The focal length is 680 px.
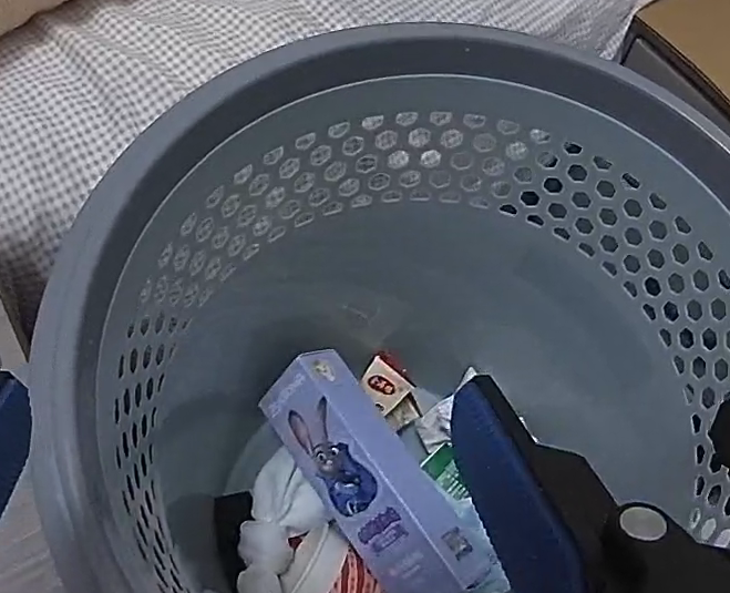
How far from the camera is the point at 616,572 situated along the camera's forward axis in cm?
7.7

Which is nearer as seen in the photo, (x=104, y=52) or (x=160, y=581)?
(x=160, y=581)

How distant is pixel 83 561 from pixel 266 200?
163 mm

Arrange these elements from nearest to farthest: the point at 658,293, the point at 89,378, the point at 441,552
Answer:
the point at 89,378
the point at 658,293
the point at 441,552

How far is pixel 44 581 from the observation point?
154 millimetres

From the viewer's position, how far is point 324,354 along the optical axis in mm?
366

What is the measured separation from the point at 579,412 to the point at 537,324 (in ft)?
0.174

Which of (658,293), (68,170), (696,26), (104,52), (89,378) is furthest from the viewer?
(696,26)

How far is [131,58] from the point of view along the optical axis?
393mm

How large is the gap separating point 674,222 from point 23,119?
1.165 feet

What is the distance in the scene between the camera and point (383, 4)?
478mm

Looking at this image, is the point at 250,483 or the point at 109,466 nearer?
the point at 109,466

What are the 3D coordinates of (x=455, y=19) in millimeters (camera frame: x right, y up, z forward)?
(75, 209, 490)

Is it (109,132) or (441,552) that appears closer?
(441,552)

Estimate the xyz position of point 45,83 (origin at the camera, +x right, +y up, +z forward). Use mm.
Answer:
(-200, 133, 380)

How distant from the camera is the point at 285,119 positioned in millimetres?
239

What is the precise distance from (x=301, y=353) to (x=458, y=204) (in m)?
0.125

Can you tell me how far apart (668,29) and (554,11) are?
0.155m

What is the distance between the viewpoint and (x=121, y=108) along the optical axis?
379 millimetres

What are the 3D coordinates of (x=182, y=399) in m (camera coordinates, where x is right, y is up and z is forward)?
(-0.078, -0.046, 0.285)

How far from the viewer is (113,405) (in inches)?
7.41

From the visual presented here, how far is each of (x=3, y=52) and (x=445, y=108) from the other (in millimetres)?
311

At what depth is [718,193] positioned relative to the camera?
24.1 centimetres
